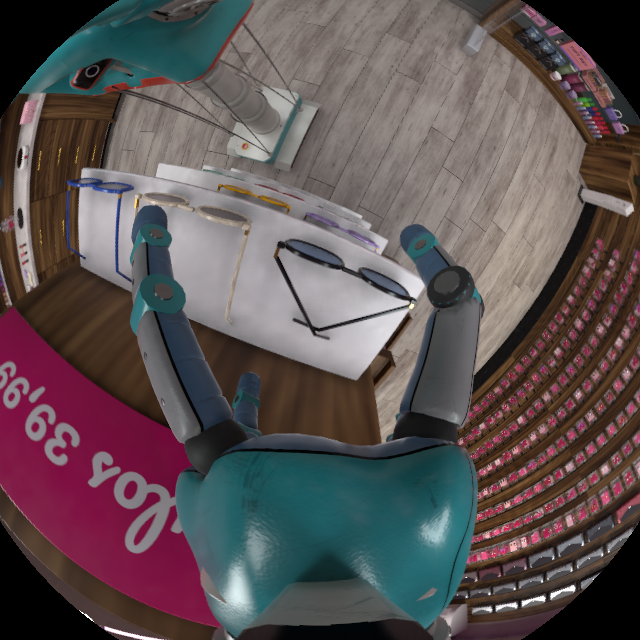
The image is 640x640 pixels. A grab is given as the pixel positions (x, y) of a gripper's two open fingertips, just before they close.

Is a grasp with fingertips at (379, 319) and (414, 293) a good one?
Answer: No

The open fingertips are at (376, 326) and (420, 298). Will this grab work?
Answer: No

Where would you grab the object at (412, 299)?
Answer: [[348, 286], [385, 257]]

